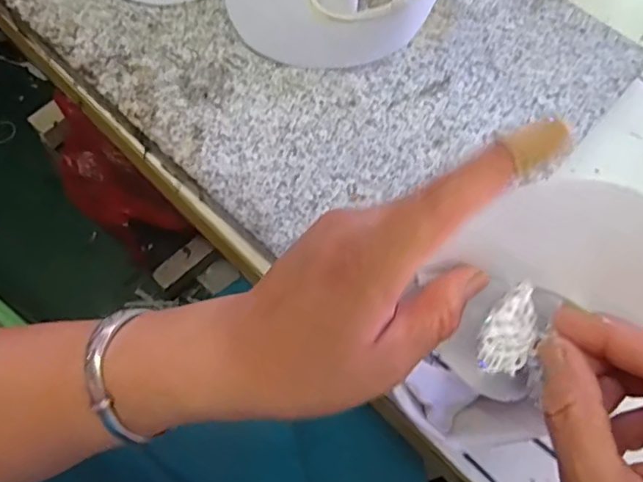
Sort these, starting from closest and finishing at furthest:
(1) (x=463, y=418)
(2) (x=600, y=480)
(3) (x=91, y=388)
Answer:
(2) (x=600, y=480) → (3) (x=91, y=388) → (1) (x=463, y=418)

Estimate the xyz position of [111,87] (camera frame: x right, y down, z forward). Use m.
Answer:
(-0.137, -0.101, 0.365)

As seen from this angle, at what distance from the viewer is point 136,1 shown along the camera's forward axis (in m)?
0.396

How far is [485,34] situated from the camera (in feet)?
1.322

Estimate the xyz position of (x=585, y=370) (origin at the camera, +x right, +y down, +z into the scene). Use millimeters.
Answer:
(96, 46, 217)

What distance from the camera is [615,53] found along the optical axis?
1.319 ft

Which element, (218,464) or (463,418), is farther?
(218,464)

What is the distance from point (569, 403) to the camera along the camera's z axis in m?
0.214

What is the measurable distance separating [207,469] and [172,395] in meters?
0.232

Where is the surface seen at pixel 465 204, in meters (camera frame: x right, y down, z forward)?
(0.048, -0.013, 0.191)

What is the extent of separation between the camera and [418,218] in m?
0.195

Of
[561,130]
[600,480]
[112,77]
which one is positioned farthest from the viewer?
[112,77]

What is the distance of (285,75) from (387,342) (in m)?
0.222

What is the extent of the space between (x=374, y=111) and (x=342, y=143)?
33 millimetres

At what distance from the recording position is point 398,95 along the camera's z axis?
378mm

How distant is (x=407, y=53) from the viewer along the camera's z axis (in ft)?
1.287

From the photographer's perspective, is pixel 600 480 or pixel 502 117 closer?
pixel 600 480

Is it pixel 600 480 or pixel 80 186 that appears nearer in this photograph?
pixel 600 480

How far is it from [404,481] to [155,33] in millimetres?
417

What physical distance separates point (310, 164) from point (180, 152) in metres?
0.080

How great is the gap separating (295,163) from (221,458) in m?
0.232

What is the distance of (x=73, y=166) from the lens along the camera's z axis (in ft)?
3.469

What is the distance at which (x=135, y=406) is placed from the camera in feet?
0.771
